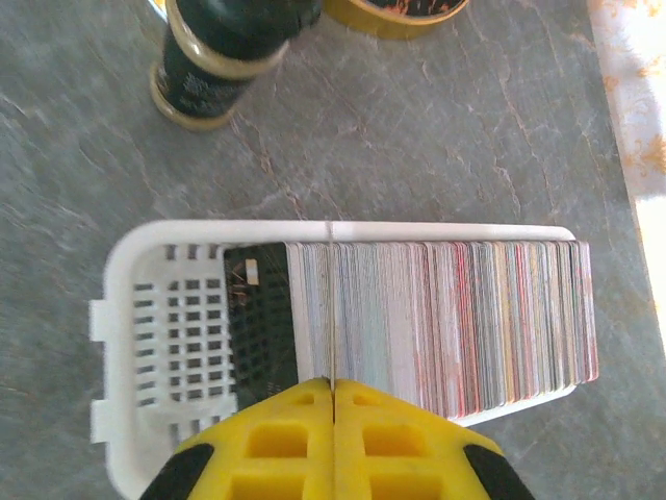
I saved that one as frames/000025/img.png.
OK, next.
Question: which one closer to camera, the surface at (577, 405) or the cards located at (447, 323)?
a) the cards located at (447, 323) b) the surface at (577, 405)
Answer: a) the cards located at (447, 323)

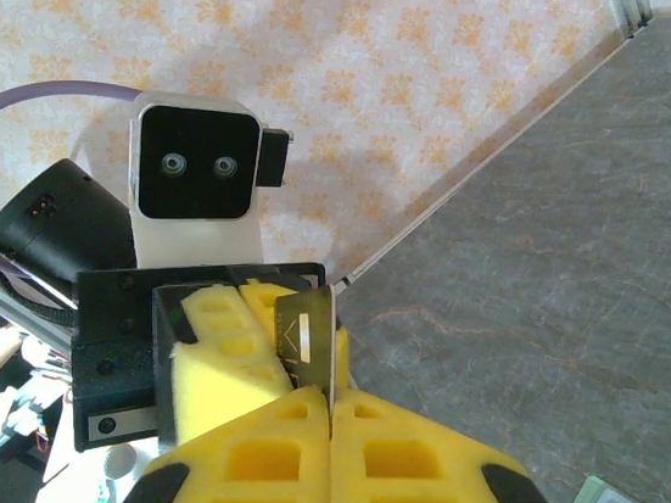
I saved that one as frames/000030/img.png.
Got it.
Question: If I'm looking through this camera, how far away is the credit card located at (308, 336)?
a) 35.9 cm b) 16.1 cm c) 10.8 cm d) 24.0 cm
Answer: c) 10.8 cm

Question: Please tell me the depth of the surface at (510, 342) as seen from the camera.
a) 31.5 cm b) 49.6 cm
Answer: b) 49.6 cm

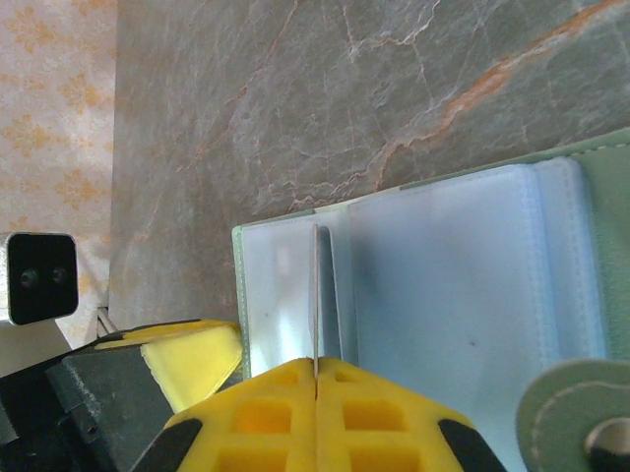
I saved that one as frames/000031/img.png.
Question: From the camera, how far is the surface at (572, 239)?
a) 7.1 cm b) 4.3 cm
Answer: a) 7.1 cm

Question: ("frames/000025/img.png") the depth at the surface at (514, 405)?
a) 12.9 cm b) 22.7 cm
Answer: b) 22.7 cm

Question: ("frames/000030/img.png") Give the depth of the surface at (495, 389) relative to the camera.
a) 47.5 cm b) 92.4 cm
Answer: a) 47.5 cm

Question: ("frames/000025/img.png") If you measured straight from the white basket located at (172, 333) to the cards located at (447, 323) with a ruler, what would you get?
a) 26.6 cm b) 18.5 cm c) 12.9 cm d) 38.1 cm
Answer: c) 12.9 cm

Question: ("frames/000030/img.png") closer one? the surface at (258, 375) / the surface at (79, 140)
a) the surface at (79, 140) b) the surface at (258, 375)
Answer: b) the surface at (258, 375)

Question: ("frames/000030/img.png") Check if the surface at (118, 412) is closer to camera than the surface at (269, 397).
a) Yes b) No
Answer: b) No

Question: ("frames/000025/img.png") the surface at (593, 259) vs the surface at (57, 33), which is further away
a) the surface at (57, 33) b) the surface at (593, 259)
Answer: b) the surface at (593, 259)

